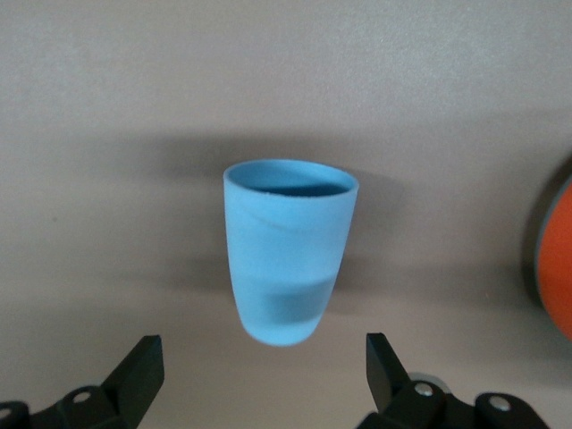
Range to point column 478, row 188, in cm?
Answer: 22.6cm or so.
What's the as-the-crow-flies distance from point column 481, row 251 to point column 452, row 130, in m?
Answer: roughly 0.087m
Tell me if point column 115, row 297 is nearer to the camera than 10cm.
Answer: No
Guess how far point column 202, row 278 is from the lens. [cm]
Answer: Around 27.2cm.
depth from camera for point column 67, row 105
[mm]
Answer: Roughly 238mm from the viewpoint.
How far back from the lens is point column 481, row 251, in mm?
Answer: Maybe 240mm.
